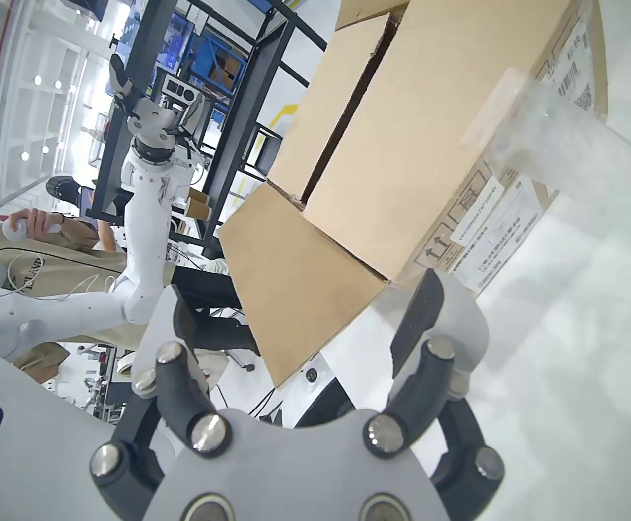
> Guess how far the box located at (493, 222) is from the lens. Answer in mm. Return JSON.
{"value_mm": 192}
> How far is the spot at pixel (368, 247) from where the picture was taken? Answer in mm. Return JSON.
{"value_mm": 187}
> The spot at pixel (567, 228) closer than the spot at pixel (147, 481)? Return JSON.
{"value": false}
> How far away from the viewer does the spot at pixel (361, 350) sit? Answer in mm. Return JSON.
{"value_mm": 380}
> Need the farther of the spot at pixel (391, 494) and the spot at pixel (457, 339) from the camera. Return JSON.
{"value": "spot at pixel (457, 339)"}
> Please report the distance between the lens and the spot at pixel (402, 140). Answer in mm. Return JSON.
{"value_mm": 181}
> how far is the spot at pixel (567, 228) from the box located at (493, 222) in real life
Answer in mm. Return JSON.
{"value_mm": 99}
